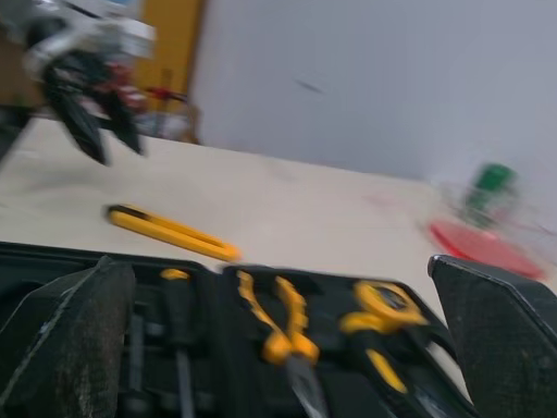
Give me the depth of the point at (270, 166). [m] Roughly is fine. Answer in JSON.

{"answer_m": 0.75}

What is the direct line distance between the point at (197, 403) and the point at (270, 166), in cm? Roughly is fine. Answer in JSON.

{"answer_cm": 55}

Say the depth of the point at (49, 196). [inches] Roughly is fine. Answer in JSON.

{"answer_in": 17}

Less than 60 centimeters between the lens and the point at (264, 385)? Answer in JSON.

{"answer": true}

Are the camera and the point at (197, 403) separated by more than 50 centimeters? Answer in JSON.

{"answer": false}

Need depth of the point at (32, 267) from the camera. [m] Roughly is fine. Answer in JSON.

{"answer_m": 0.29}

